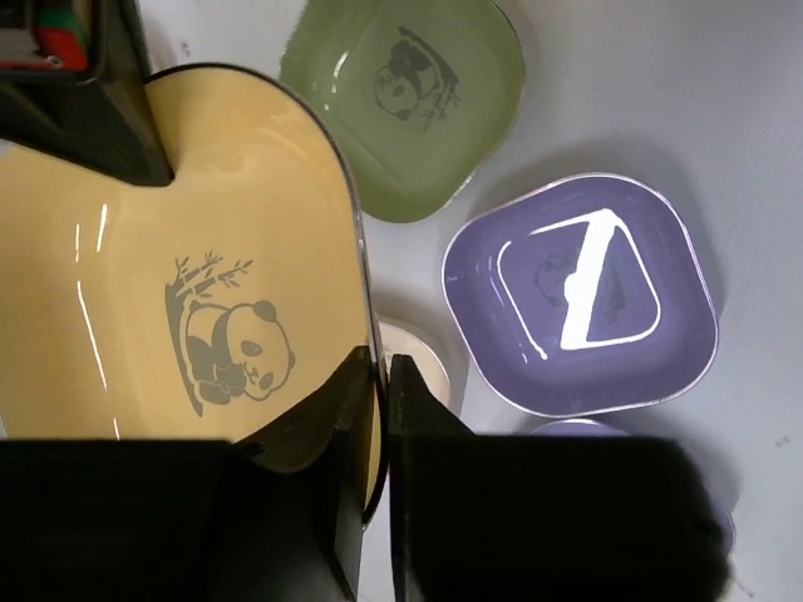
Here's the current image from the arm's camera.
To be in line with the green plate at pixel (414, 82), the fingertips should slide 0.012 m right.
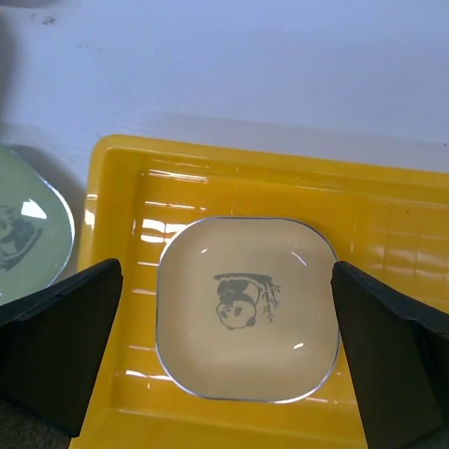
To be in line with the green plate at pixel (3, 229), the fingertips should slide 0.209 m left.
